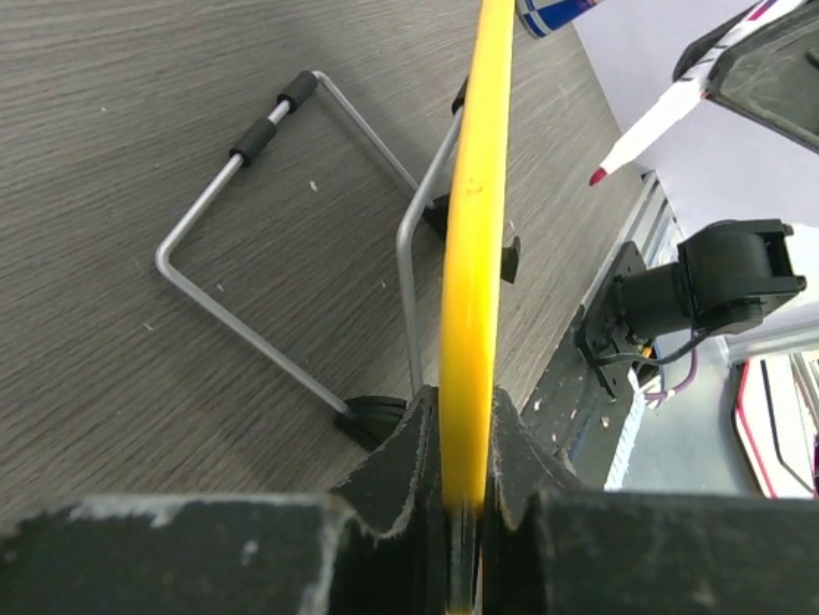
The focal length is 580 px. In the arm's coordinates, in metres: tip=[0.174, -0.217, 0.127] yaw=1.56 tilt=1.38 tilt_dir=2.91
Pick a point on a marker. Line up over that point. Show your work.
Marker: at (684, 99)
Where the gripper would land: (226, 454)
Offset right in the image ~ 0.046 m
Offset up in the image ~ 0.100 m
Image right, in the arm's axes = (cos(yaw), sin(yaw)) = (cos(1.56), sin(1.56)) = (0.011, 1.000)
Image up, in the arm's axes = (-sin(yaw), cos(yaw)) = (-1.000, 0.011)
Move = offset right * image right + offset up * image up = 0.046 * (0.011, 1.000) + 0.100 * (-1.000, 0.011) = (-0.099, 0.047) m
New position = tip + move = (0.174, -0.217) + (-0.099, 0.047) = (0.075, -0.170) m
Distance to move = sqrt((-0.099)**2 + 0.047**2) = 0.110 m
Already lined up (within 0.02 m)? 0.110 >= 0.02, so no
